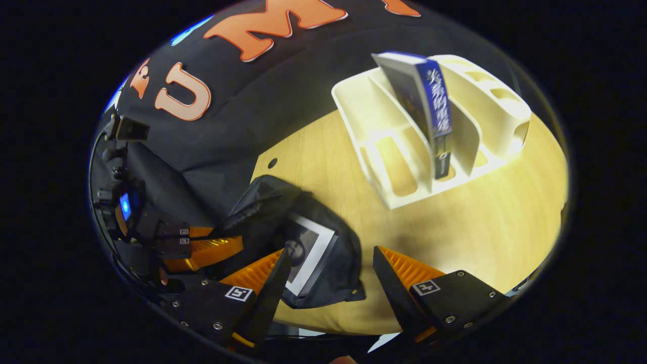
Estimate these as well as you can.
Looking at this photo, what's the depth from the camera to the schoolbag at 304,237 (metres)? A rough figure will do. around 0.29 metres
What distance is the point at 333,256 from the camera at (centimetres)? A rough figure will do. around 26 centimetres
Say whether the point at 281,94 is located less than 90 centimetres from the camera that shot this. yes
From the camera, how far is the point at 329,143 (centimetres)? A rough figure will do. around 47 centimetres
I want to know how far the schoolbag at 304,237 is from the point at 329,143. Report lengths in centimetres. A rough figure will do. around 32 centimetres
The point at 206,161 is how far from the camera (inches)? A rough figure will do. around 26 inches
